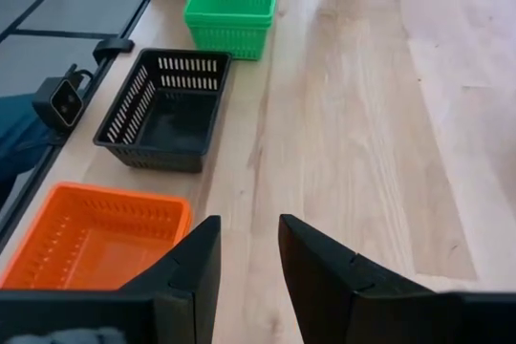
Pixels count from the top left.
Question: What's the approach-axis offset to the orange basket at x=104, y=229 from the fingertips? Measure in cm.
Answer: 15.1 cm.

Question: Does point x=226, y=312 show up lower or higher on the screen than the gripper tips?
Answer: Lower.

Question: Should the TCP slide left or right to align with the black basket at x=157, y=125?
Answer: Left.

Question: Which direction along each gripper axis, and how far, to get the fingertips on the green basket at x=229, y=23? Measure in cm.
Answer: Right 0.2 cm / up 9.7 cm / forward 32.7 cm.

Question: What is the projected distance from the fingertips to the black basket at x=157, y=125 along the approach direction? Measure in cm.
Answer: 27.2 cm.

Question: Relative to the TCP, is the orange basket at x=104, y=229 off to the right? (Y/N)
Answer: N.

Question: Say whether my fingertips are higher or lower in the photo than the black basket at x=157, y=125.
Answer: Lower.

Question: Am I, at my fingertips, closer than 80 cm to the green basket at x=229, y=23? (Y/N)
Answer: Y.

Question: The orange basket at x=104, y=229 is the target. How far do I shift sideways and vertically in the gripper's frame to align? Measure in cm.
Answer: Left 11.6 cm / down 9.1 cm.

